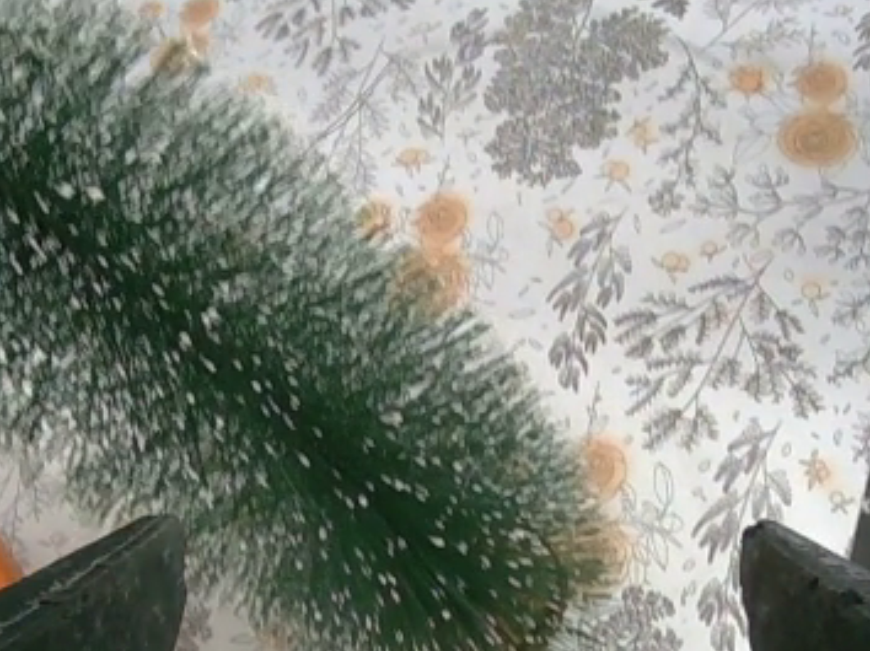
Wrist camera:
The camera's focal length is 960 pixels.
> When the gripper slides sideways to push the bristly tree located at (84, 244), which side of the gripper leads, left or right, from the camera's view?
Left.
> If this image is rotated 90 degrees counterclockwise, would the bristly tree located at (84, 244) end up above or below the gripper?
Below.
